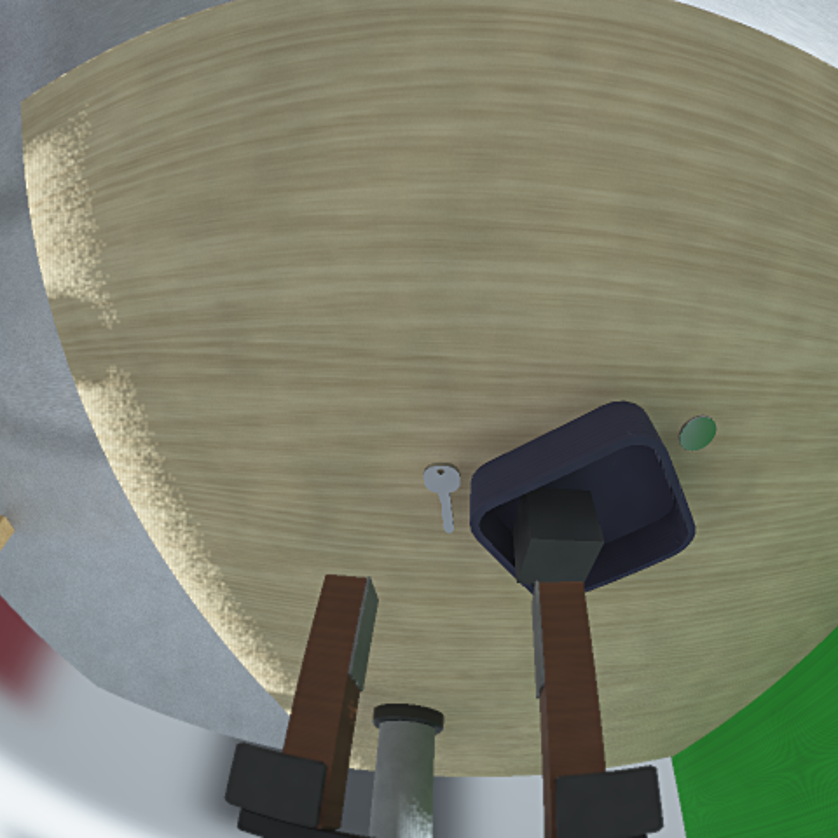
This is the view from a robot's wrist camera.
In this picture, the cube is left of the gripper or right?

For alignment with the cube, the direction of travel is right.

To center the gripper on the tray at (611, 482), go left or right?

Aligning the TCP with the tray requires a shift to the right.

If I wanted my jaws lined up with the coin, how far would I slide sideways, in centimetres? No need to be exact.

Relative to the jaws, the side-to-side position of the coin is 12 cm to the right.

Depth of the cube from the viewer, in centimetres? No need to be exact.

The cube sits 21 cm from the camera.

Identify the one nearer the gripper fingertips: the key or the spot at (254, 440).

Given the key and the spot at (254, 440), the closer one to the gripper is the key.

Is the spot at (786, 51) rightward of where the gripper currently is?

yes

how far do the fingers have to go forward to get to the tray
Use centimetres. No need to be exact.

The forward distance from the fingertips along the tool axis to the tray is 10 cm.

